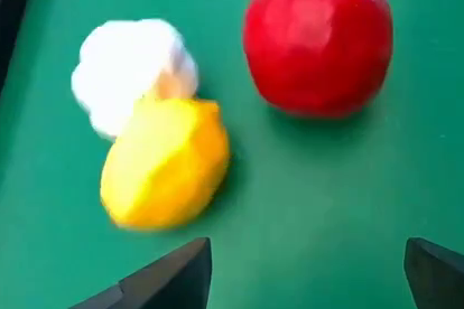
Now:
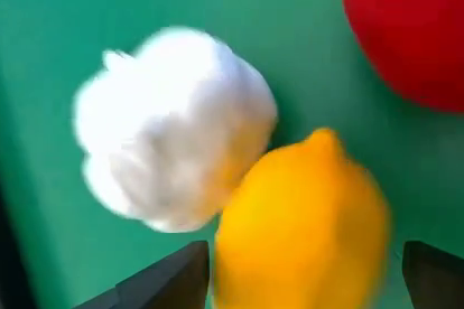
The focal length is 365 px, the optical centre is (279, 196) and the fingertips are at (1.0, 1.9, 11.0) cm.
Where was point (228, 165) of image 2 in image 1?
[152, 101]
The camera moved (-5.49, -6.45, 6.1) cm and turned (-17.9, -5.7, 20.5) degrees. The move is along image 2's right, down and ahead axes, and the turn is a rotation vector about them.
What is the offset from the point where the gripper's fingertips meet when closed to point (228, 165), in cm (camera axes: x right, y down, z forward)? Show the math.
In image 1: (152, 101)
Lens distortion: small
Corrected for the turn = (152, 101) rotated by (17.9, 5.7, -20.5) degrees = (130, 25)
Parallax in y = 25 - 165 = -140 px
Pixels from centre = 25 - 196 = -171 px
Depth = (focal length · move down - pixels from centre · move ahead) / parallax = (365 · (-6.45) - (-171) · 6.1) / (-140) = (-2354.25 - (-1043.1)) / (-140) = -1311.15 / (-140) = 9.4 cm
Right of the camera = (x - centre x) · depth / focal length = (228 - 279) · 9.4 / 365 = -1.3 cm
Down from the camera = (y - centre y) · depth / focal length = (165 - 196) · 9.4 / 365 = -0.8 cm
Offset = (right, down, depth) - fingertips = (-1.3, -0.8, 9.4) - (1.0, 1.9, 11.0) = (-2.3, -2.7, -1.6) cm
If I closed now, would that point be between the fingertips? no
